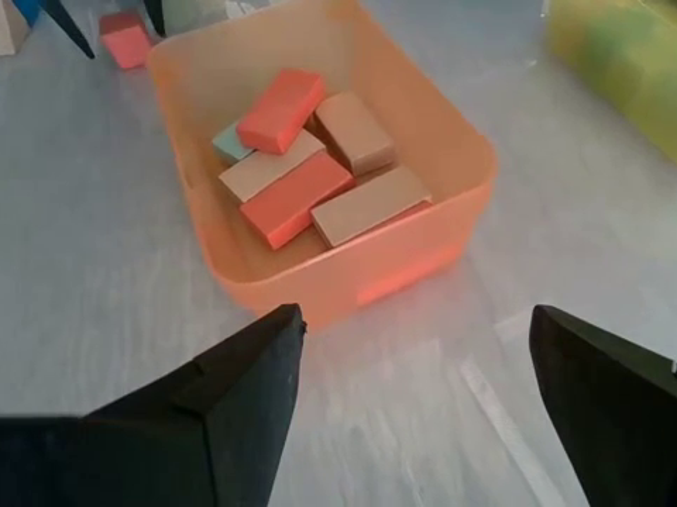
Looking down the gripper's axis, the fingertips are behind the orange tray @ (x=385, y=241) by 0.078 metres.
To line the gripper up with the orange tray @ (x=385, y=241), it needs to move 0.005 metres to the left.
